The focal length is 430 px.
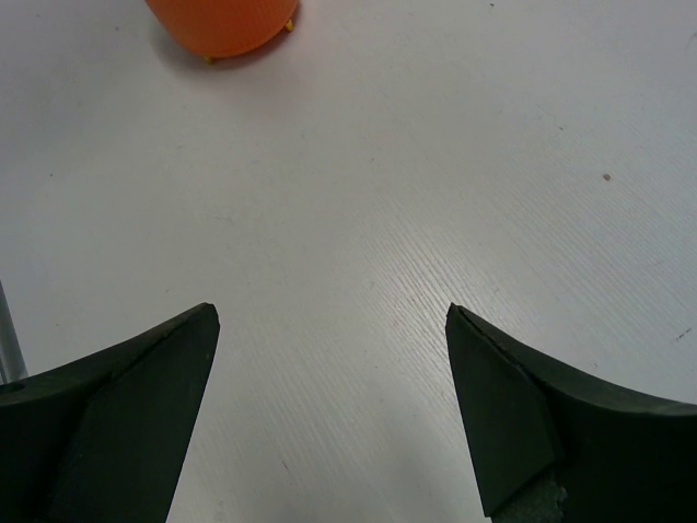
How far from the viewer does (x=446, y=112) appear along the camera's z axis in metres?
0.379

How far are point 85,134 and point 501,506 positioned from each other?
0.495 metres

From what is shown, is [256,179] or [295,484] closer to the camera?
[295,484]

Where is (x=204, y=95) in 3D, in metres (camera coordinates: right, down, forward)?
(-0.145, -0.166, 0.431)

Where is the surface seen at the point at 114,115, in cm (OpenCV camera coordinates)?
(-24.2, -15.1, 44.1)

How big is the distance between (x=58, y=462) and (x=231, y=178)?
0.344 metres

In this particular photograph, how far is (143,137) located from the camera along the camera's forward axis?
42.4cm

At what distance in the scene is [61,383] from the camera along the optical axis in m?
0.079

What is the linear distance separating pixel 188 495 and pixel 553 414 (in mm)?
304

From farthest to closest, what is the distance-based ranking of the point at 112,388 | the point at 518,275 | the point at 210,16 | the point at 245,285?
the point at 210,16 > the point at 245,285 > the point at 518,275 > the point at 112,388

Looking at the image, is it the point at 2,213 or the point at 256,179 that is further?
the point at 2,213

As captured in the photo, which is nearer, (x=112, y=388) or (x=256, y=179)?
(x=112, y=388)

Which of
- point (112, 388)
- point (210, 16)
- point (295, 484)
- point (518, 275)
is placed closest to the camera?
point (112, 388)

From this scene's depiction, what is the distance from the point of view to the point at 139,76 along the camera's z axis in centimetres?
45.6

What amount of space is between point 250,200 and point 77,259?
16.8cm

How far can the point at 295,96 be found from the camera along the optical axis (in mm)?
412

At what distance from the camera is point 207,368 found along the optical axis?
0.469ft

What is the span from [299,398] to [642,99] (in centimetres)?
36.9

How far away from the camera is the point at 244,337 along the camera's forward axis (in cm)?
33.4

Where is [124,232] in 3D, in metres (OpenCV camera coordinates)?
(-0.204, -0.026, 0.388)

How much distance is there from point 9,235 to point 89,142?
0.384 ft

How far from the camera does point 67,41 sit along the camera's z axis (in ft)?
1.622

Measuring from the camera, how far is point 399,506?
0.277 metres
